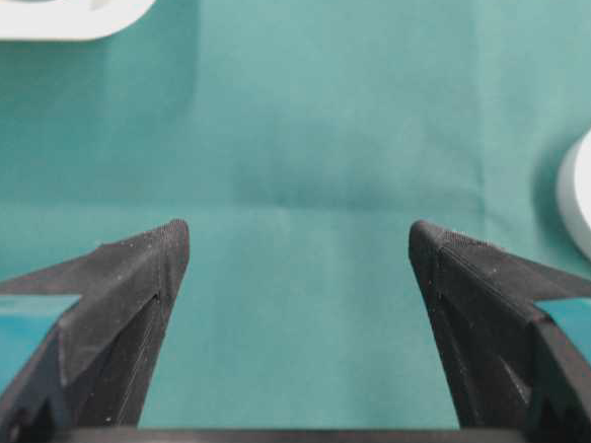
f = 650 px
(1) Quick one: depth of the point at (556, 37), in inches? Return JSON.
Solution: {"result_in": 12.4}
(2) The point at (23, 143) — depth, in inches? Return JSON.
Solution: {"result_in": 11.3}
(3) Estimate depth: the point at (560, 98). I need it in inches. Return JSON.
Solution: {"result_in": 12.0}
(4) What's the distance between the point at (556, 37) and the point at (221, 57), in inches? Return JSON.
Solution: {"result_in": 6.4}
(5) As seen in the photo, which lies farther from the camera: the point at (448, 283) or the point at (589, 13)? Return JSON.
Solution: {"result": "point at (589, 13)"}
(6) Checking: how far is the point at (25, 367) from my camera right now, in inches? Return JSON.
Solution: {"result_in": 3.5}
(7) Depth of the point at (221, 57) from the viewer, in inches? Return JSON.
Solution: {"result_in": 11.9}
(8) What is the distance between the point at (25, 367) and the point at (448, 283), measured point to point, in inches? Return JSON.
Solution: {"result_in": 3.3}
